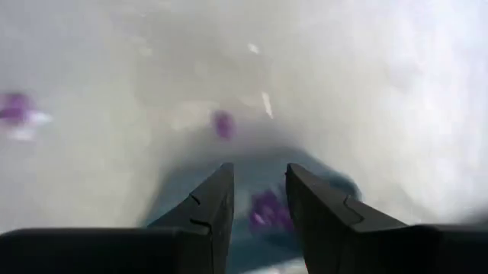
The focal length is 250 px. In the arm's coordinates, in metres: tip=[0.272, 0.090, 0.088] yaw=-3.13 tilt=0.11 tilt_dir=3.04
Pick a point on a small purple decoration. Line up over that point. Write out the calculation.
Small purple decoration: at (223, 117)
Going straight down, the gripper lands at: (243, 115)
Gap right in the picture ≈ -0.016 m
Gap up in the picture ≈ -0.001 m
Picture right, in the arm's axes = (cos(yaw), sin(yaw)) = (cos(-3.13), sin(-3.13)) = (-1.000, -0.012)
Picture up, in the arm's axes = (-sin(yaw), cos(yaw)) = (0.012, -1.000)
Move = gap right * picture right + gap up * picture up = -0.016 * (-1.000, -0.012) + (-0.001) * (0.012, -1.000) = (0.016, 0.001) m
Goal = tip + move = (0.272, 0.090) + (0.016, 0.001) = (0.288, 0.091) m
Distance to move = sqrt(0.016^2 + 0.001^2) = 0.016 m
Lined up before moving (within 0.02 m)? 0.016 < 0.02, so yes
